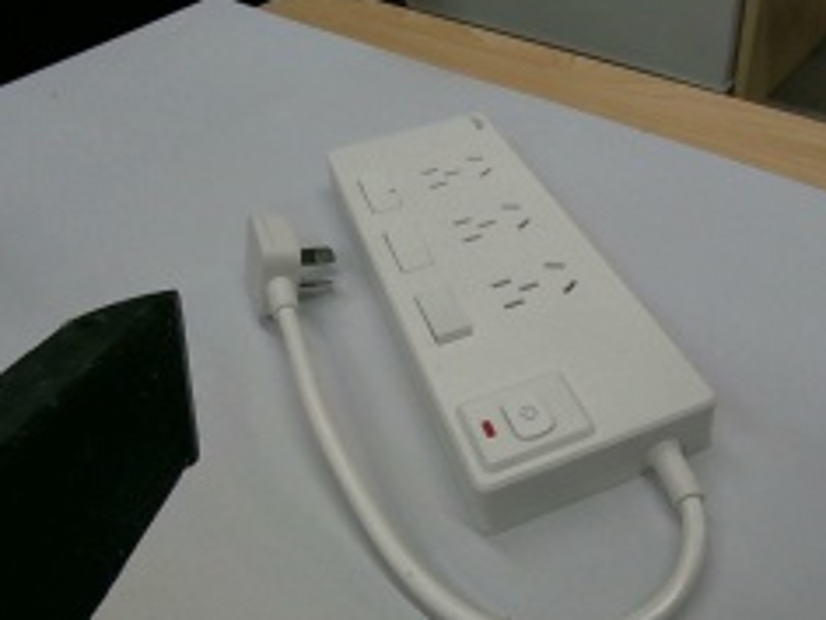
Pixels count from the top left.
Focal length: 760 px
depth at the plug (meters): 0.311
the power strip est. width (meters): 0.085
